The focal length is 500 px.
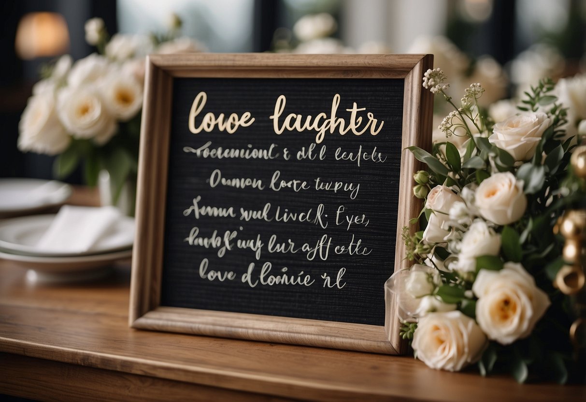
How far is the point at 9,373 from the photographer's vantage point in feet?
2.48

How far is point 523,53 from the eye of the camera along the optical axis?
6672 mm

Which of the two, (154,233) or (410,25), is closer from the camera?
(154,233)

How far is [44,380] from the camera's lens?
738mm

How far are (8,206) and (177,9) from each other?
3.24m

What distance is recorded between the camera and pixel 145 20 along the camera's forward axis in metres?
3.98

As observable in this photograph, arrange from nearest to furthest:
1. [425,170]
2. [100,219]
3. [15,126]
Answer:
[425,170]
[100,219]
[15,126]

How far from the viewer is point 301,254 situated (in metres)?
0.77

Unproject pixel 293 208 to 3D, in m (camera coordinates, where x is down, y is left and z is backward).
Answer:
(0.01, 0.00, -0.78)

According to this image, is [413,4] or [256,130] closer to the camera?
[256,130]

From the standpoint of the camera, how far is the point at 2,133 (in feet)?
11.5

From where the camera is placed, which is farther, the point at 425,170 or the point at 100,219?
the point at 100,219

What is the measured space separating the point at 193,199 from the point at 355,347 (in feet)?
1.13

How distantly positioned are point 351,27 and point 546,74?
443cm

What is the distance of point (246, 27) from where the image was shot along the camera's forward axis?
16.2 feet

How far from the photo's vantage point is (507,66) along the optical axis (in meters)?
6.75

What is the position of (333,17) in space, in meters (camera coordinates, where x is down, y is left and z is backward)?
(-2.19, -0.48, -5.99)

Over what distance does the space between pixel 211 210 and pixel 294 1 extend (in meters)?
4.91

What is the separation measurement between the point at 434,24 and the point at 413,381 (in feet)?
21.2

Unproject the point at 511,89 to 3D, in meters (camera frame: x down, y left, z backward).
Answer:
(-1.29, -2.52, -5.82)

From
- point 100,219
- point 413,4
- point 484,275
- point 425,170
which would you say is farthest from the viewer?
point 413,4

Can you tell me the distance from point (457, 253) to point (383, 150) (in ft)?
0.61

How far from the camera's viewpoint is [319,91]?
77 cm
